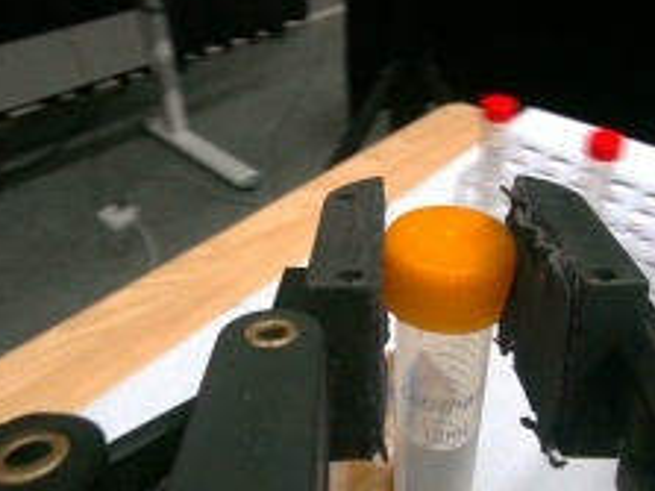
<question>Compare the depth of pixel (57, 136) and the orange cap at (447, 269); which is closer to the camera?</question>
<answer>The orange cap at (447, 269)</answer>
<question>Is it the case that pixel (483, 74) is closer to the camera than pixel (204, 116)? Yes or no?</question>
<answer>Yes</answer>
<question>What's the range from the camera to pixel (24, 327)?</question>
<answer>Approximately 1.35 metres</answer>
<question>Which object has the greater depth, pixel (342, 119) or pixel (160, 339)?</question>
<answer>Pixel (342, 119)</answer>
